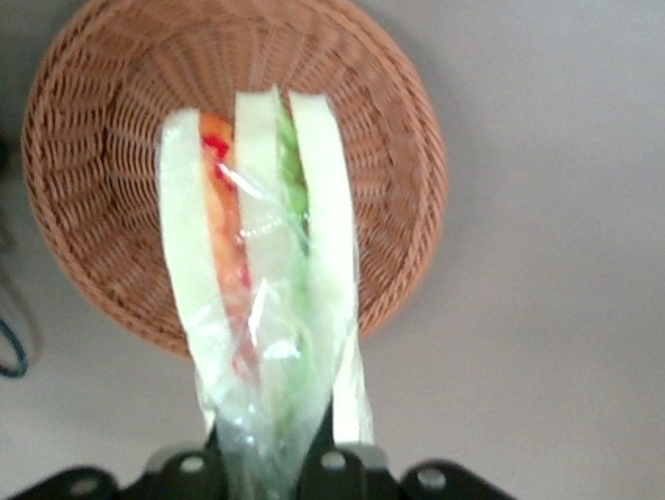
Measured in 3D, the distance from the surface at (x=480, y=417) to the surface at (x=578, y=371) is 9 centimeters.
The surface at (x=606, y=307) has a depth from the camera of 48 centimeters.
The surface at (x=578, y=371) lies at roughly 51 centimeters from the camera.
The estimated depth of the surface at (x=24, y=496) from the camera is 10 centimeters.
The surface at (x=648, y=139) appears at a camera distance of 43 centimeters.
